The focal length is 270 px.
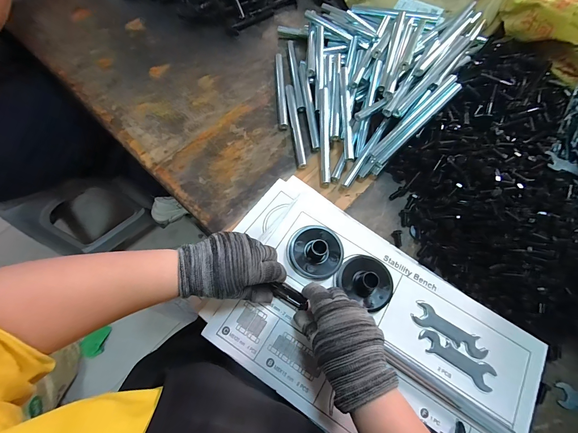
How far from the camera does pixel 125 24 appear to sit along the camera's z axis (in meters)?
0.600

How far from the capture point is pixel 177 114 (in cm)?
50.5

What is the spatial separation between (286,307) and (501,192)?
12.86 inches

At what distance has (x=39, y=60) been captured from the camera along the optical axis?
55.7 cm

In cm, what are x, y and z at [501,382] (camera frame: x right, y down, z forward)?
(25.3, 19.7, 32.5)

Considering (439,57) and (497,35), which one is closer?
(439,57)

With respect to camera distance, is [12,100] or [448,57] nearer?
[448,57]

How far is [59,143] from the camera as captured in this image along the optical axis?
658 mm

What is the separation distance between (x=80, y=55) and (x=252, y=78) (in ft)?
1.168

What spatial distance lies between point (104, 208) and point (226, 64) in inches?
36.75

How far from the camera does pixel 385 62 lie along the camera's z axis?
481 millimetres

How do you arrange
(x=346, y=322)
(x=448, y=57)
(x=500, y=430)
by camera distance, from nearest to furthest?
(x=346, y=322) < (x=500, y=430) < (x=448, y=57)

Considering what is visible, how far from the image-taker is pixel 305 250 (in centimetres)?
36.9

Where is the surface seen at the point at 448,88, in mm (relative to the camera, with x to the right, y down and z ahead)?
(253, -202, 434)

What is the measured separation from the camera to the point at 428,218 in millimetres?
416

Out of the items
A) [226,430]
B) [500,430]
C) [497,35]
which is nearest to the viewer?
[226,430]

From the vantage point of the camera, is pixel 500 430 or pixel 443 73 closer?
pixel 500 430

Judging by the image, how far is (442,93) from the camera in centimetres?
43.4

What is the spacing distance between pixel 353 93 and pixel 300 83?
0.105 metres

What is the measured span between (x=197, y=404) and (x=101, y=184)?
2.771 ft

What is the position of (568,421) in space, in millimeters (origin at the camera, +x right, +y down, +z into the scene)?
(353, 259, 345)

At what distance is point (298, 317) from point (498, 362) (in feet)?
0.824

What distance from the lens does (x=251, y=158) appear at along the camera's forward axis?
468 millimetres
